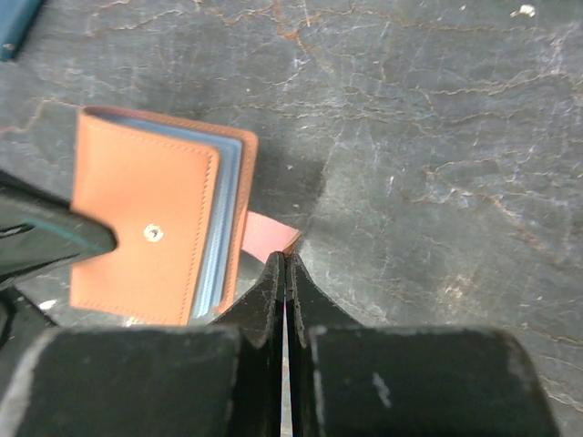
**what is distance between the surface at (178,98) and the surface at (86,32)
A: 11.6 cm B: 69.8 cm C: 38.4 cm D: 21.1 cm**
A

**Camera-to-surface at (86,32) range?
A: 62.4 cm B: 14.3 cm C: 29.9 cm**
C

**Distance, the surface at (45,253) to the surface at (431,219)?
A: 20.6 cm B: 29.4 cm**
A

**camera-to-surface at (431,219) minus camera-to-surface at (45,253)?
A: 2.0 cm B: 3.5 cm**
B

